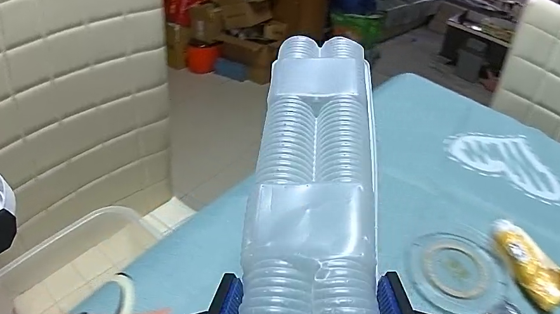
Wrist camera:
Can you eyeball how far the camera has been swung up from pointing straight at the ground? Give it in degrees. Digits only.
56
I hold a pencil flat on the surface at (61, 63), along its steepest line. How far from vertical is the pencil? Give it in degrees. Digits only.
7
